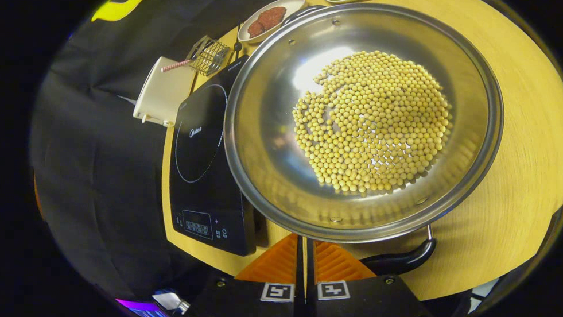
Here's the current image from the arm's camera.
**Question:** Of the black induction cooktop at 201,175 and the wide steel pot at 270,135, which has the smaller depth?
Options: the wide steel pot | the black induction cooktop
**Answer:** the wide steel pot

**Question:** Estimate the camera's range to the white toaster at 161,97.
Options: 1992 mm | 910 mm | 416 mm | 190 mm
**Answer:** 416 mm

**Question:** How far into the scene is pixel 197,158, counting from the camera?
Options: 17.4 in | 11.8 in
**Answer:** 11.8 in

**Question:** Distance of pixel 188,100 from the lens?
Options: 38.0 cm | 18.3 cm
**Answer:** 38.0 cm

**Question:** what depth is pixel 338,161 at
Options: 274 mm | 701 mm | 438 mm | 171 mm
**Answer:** 171 mm

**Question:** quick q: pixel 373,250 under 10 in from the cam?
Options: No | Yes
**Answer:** Yes

